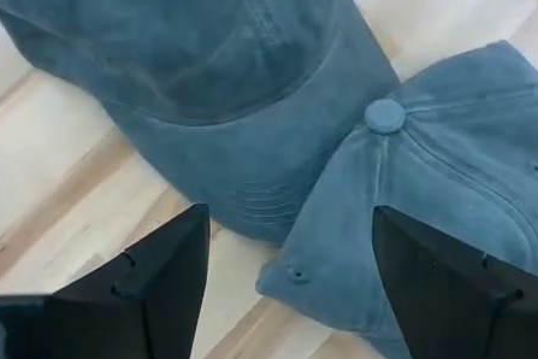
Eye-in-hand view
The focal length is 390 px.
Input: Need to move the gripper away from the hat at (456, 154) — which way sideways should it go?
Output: left
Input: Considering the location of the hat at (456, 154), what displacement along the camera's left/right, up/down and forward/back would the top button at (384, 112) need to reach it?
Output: right by 0.031 metres, then down by 0.018 metres, then forward by 0.000 metres
